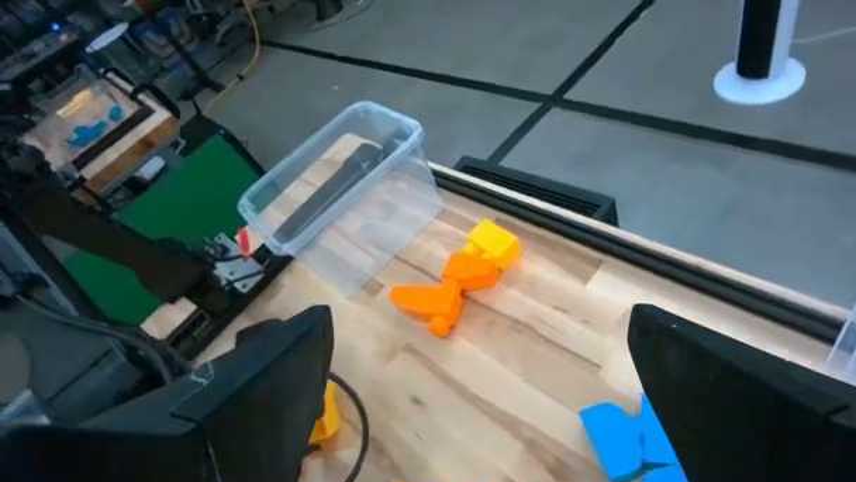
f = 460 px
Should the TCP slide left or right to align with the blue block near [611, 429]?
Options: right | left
right
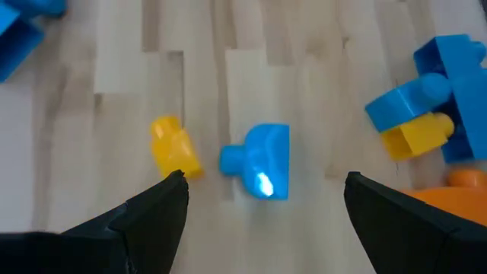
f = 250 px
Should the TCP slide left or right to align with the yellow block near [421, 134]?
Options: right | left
right
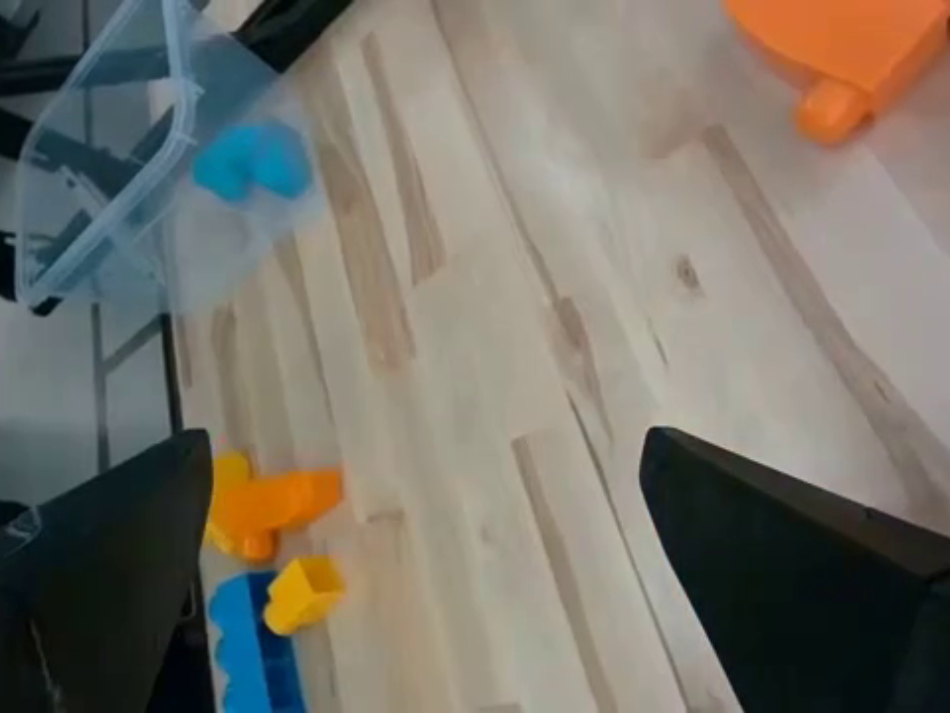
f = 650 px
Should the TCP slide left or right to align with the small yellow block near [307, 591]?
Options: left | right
left
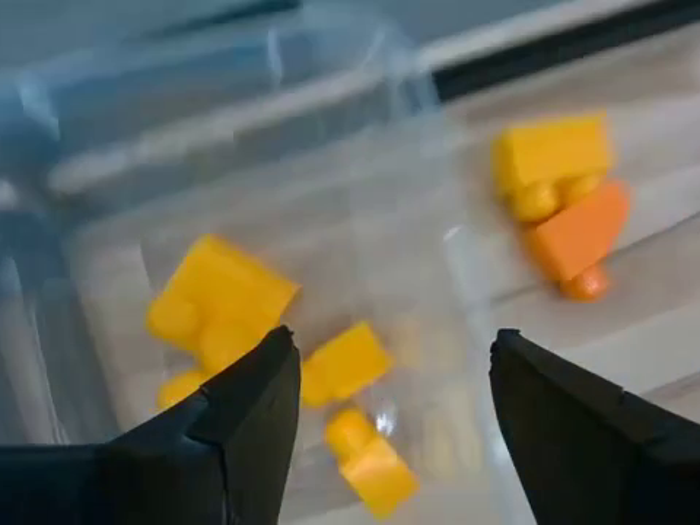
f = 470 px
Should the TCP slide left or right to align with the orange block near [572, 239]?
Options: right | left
right
